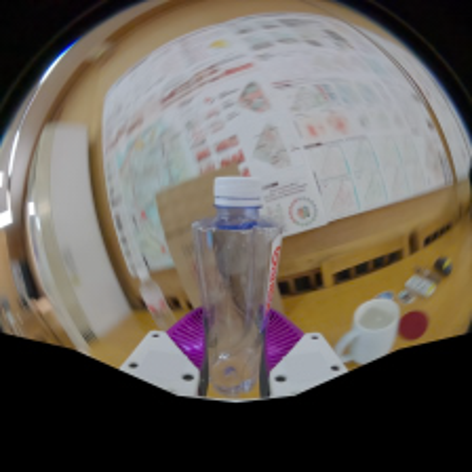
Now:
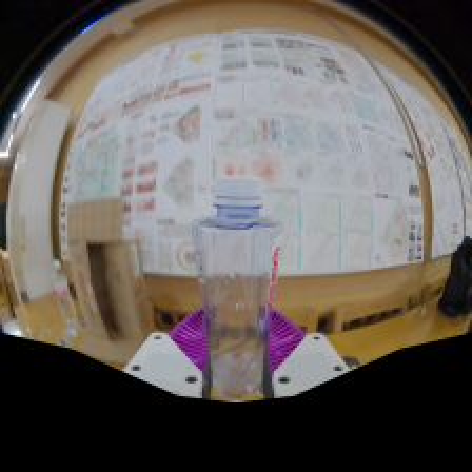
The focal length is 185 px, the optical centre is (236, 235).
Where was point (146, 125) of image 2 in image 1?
[203, 107]
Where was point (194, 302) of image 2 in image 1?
[312, 258]
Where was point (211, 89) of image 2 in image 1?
[255, 67]
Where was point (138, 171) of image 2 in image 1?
[215, 149]
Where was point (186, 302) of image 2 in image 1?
[303, 261]
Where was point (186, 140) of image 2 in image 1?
[258, 110]
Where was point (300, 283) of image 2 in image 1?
[389, 212]
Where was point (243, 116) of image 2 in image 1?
[299, 84]
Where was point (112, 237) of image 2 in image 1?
hidden
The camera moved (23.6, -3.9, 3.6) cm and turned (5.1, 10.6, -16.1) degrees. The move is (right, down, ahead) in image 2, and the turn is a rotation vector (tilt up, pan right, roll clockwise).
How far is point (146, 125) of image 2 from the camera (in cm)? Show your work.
In image 1: (203, 107)
Lens distortion: too large to triangulate
Estimated depth ~ 52.4 cm
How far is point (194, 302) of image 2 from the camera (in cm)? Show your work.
In image 1: (312, 258)
Lens distortion: too large to triangulate
Estimated depth ~ 55.6 cm
